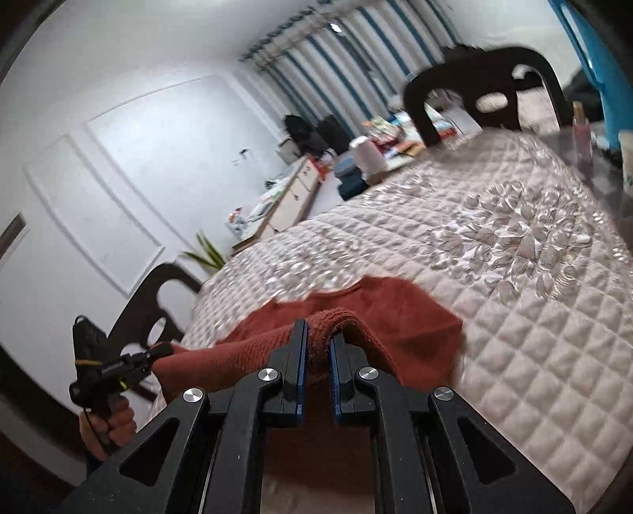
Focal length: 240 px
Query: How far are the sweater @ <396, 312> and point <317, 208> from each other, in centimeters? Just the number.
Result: 244.5
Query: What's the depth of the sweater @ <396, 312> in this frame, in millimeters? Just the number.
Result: 236
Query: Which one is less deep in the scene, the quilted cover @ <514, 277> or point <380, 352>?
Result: point <380, 352>
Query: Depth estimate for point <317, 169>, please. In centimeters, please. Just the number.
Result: 312.8
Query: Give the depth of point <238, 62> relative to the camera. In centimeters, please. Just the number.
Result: 289.8
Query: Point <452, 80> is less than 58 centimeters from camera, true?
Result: yes
